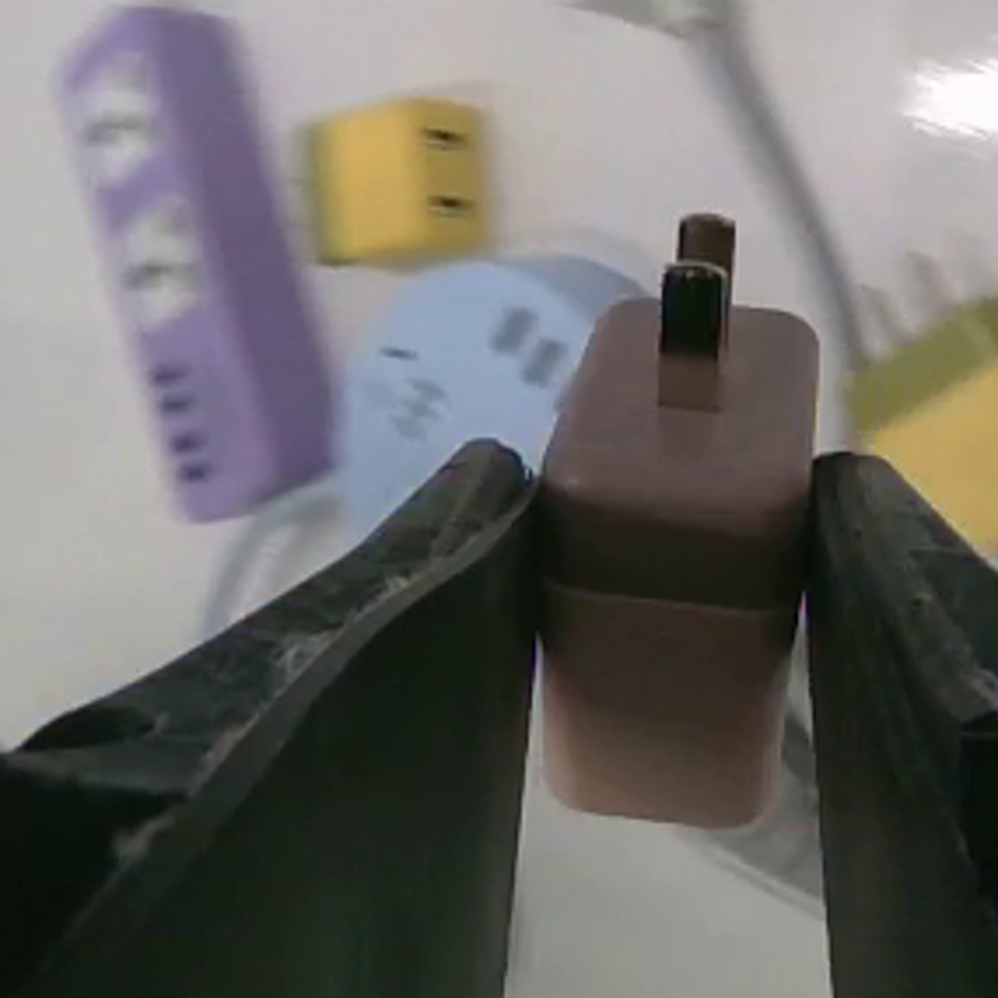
Compared to 3 cm, is the yellow plug near (x=400, y=187) wider?
Yes
I want to know how far the yellow plug near (x=400, y=187) is from the camera. [cm]
35.7 cm
